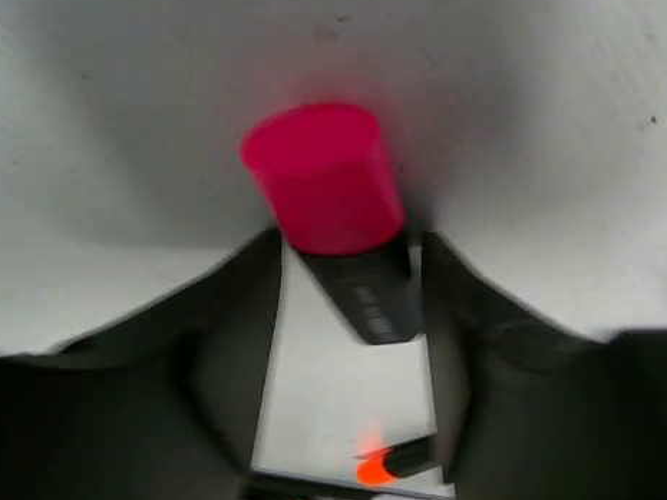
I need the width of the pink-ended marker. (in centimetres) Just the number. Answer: 2.5
